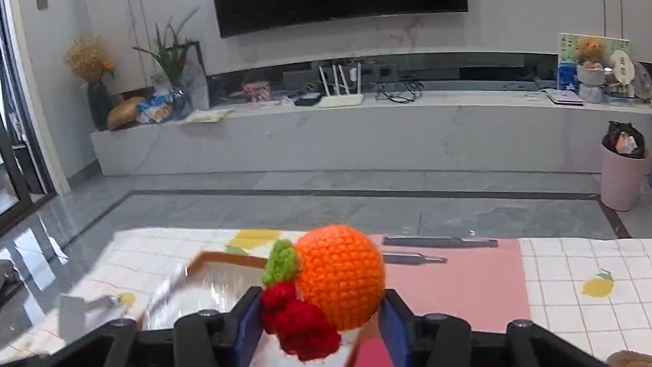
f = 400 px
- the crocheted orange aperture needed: 2.7 cm
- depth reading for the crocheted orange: 11.7 cm
